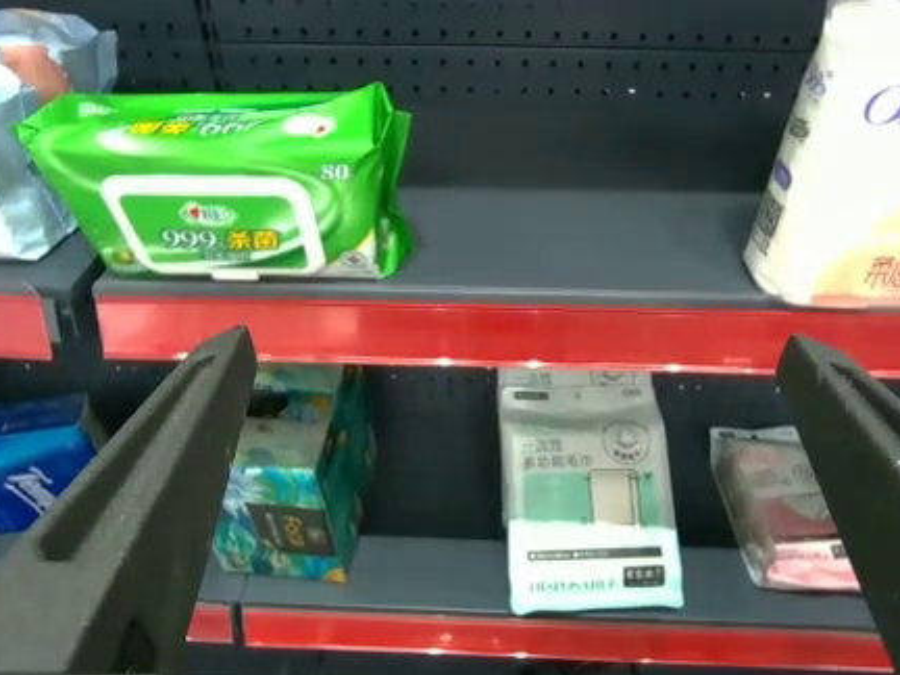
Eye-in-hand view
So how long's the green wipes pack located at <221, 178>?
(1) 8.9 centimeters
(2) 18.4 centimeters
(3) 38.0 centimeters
(2)

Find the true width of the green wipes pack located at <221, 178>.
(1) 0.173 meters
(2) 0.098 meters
(2)

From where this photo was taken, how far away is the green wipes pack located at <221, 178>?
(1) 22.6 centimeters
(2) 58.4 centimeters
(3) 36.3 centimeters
(3)

